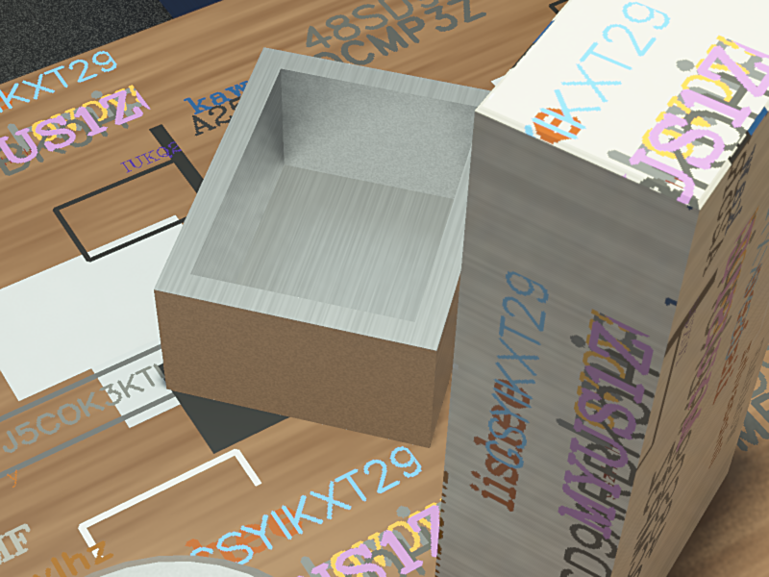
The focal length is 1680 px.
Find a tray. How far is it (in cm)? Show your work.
Location: (329, 230)
Edge pixels: (286, 415), (353, 64)
Apparent span = sqrt((353 - 286)^2 + (415 - 64)^2) = 357 px
True span: about 10.0 cm
Distance from the camera = focal length * true span / apparent span = 1680 * 10.0 / 357 = 47.1 cm
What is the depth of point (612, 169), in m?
0.25
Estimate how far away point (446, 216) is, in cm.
47.7
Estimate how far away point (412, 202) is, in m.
0.48
